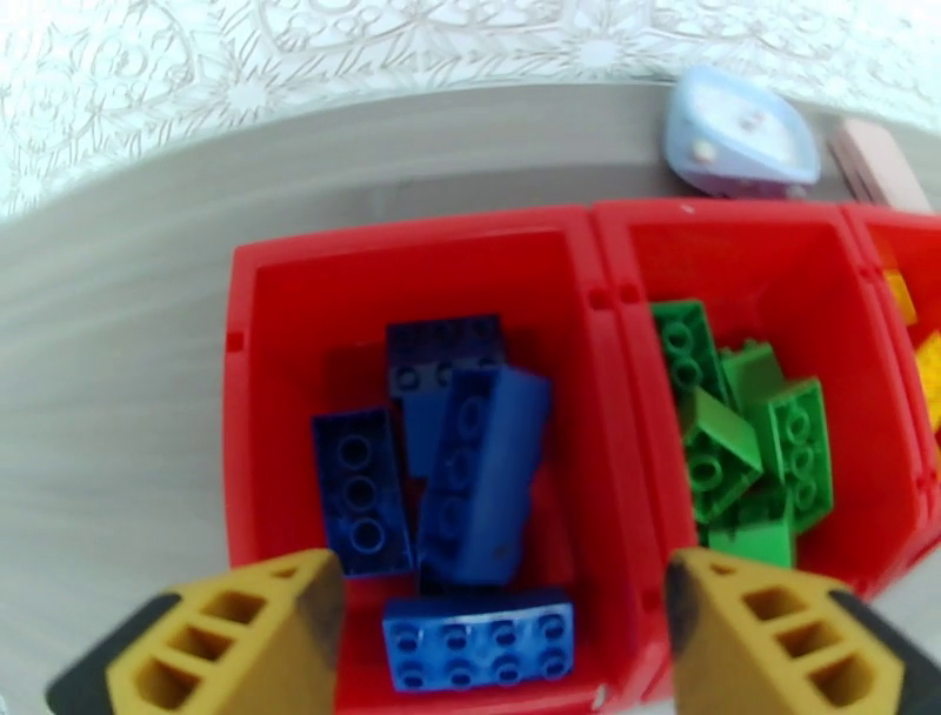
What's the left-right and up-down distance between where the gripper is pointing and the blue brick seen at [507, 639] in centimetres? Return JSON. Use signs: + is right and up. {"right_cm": 0.2, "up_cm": -6.6}
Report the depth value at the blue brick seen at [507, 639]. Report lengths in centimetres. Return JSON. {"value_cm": 14.0}
